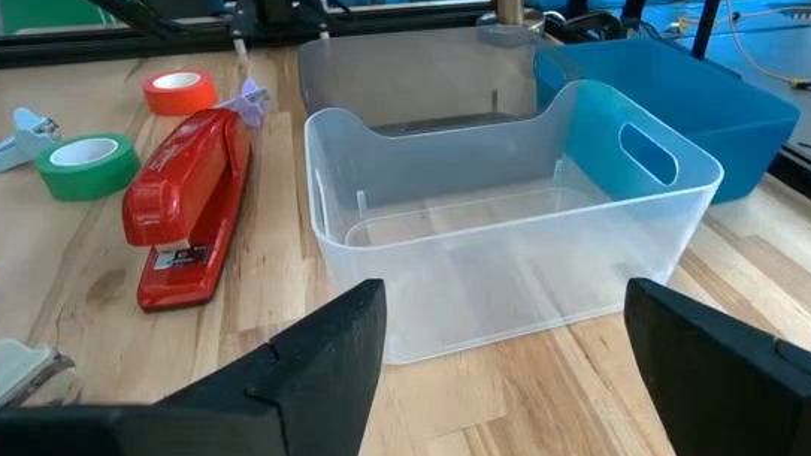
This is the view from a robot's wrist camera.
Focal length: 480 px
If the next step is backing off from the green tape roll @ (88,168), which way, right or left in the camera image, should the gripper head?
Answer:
right
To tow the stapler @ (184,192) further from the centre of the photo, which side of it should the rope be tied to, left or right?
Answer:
left
